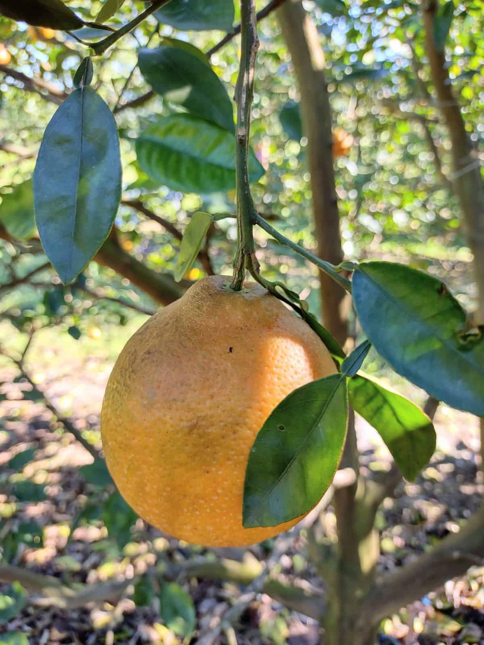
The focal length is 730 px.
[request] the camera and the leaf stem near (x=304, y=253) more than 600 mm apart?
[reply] No.
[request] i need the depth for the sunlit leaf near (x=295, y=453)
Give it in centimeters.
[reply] 25 cm.
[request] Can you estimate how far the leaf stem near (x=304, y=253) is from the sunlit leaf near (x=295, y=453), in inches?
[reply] 3 in.
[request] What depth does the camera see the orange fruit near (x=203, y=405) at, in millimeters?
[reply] 261 mm.
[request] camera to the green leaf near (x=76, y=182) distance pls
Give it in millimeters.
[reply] 235 mm.
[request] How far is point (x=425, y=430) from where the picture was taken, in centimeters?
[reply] 28 cm.
